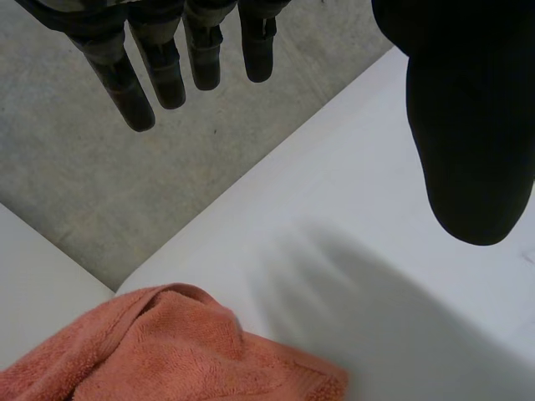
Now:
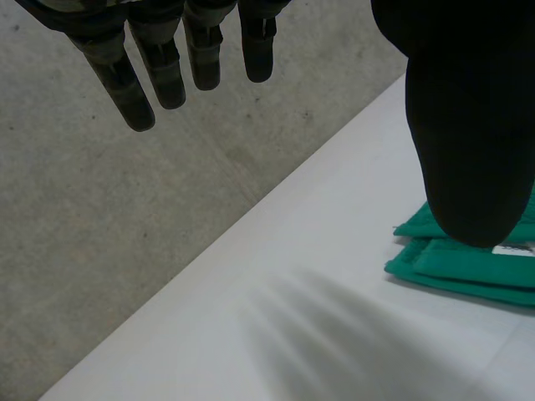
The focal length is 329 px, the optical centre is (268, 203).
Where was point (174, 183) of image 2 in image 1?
[243, 77]
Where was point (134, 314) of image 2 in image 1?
[206, 208]
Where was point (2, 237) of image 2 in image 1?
[85, 127]
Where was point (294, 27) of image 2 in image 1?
out of view
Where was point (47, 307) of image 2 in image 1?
[128, 197]
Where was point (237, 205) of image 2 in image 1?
[307, 104]
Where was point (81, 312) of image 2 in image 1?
[158, 204]
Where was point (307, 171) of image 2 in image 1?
[386, 63]
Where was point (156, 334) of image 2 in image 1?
[236, 217]
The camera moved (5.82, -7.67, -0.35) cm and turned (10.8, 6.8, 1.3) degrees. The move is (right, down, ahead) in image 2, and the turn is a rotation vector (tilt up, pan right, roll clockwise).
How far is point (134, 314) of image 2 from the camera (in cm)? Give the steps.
Match in image 1: (206, 208)
Lens distortion: small
Corrected for the turn = (206, 208) rotated by (-10.8, -6.8, -1.3) degrees = (163, 274)
Disparity in y = 274 - 314 = -40 px
Pixels from centre = 274 - 203 = 71 px
Depth = (focal length * move down - pixels from centre * move ahead) / disparity = (329 * (-7.67) - 71 * (-0.35)) / (-40) = (-2523.43 - (-24.85)) / (-40) = -2498.58 / (-40) = 62.5 cm
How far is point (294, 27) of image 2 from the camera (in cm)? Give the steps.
Match in image 1: out of view, so can't triangulate
Depth by eye: about 69.9 cm
